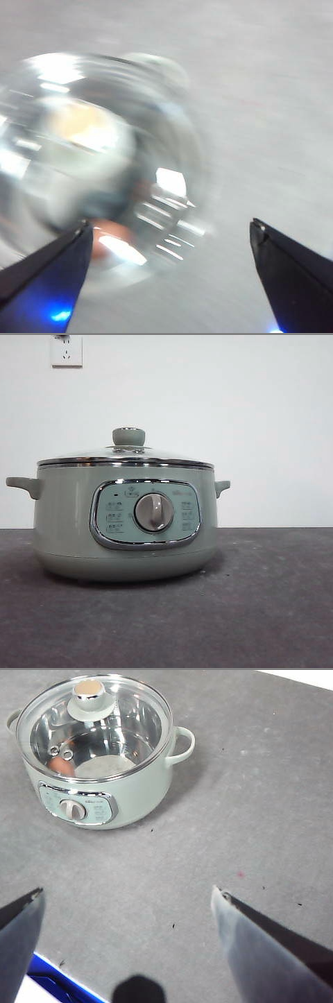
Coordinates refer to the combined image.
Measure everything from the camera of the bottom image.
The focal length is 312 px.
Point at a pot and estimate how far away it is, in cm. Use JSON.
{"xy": [136, 788], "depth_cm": 44.9}
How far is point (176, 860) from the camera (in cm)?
49.8
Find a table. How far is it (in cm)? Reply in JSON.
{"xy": [254, 844], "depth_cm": 50.5}
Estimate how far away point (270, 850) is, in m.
0.498
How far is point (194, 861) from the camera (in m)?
0.495
